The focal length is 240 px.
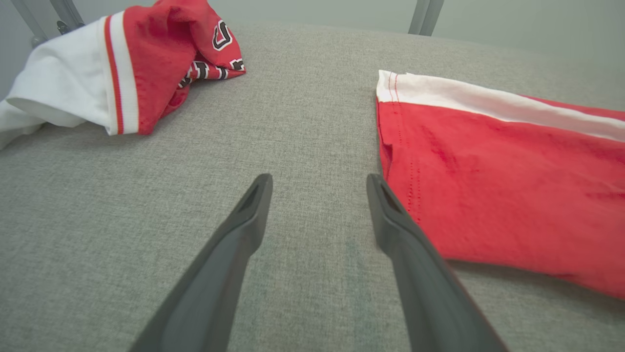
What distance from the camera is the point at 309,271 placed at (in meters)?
0.127

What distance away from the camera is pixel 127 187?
153mm

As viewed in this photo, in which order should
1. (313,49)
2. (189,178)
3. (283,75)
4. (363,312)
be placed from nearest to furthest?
(363,312), (189,178), (283,75), (313,49)

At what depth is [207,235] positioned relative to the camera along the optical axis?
0.136m

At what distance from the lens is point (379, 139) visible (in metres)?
0.183

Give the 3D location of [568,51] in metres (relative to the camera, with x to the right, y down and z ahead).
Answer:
(0.715, -0.325, 0.614)

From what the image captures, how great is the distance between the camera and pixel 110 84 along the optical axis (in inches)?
5.99

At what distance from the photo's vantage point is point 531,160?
0.156m

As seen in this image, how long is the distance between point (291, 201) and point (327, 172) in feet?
0.107

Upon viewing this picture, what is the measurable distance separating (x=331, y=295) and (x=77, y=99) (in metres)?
0.195

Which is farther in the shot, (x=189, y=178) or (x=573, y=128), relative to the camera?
(x=573, y=128)

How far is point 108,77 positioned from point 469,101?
27.1 cm

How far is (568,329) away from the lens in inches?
4.42

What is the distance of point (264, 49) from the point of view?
0.904 feet

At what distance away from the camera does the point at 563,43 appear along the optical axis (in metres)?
0.603

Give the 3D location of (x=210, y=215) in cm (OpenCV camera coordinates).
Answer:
(-6.1, 2.9, 14.3)

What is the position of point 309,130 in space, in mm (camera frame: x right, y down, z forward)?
(-2, -30, 187)

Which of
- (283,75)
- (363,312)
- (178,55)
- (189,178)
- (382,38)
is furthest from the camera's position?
(382,38)

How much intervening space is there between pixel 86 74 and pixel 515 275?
28.5 centimetres

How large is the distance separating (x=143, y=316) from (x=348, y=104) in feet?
0.651

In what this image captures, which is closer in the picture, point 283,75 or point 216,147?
point 216,147

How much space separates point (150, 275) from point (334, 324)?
0.099 m

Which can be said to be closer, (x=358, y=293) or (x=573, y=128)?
(x=358, y=293)
